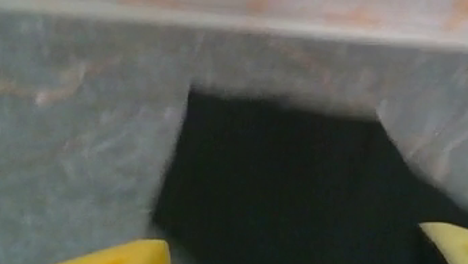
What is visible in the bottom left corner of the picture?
It is a yellow tip, probably one of the gripper's fingers.
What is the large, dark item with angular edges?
It appears to be a piece of black fabric.
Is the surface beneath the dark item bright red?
No, the surface is grey.
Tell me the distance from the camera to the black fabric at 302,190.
Approximately 0.307 m
